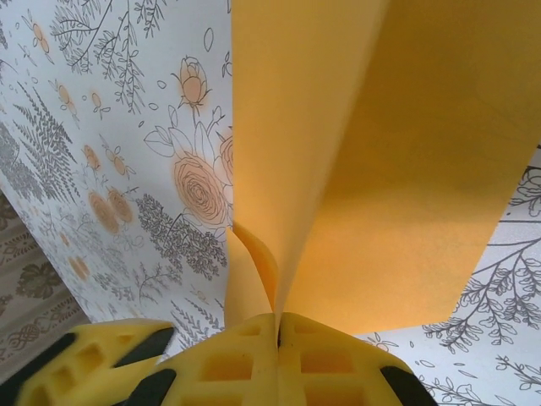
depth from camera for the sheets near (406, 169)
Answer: approx. 9.3cm
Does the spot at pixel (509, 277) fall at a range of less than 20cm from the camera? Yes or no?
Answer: yes
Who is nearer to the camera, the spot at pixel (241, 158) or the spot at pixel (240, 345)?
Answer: the spot at pixel (240, 345)
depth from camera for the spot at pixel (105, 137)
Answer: approx. 20.8cm
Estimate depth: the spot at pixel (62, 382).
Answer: approx. 13.0cm
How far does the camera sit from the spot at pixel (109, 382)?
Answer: approx. 13.3cm
